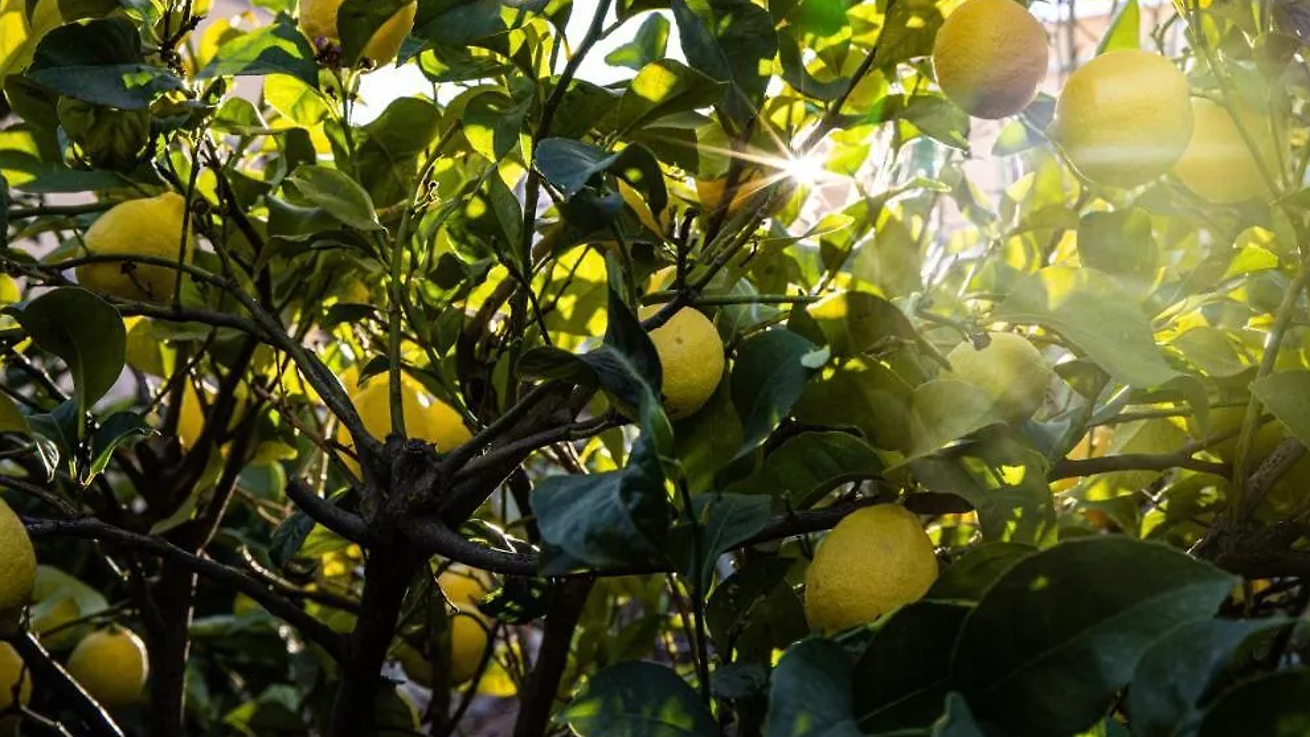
Q: Depth to the spot at pixel <756, 24>, please. [mm] Return JSON.
A: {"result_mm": 865}
Q: What depth does the camera see the green leaf at <1077, 631> at in mm? Return JSON.
A: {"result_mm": 639}
Q: Could you tell me how far apart the green leaf at <1077, 631> and the spot at pixel <1004, 500> really are in mm? Return JSON.
A: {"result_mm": 172}
Q: How far is the spot at pixel <850, 424> from where the picture was taken in mm? Return JSON.
A: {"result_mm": 866}
Q: What is the distance between the camera and the spot at pixel <1004, 500> in mm? Return JSON.
A: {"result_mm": 809}
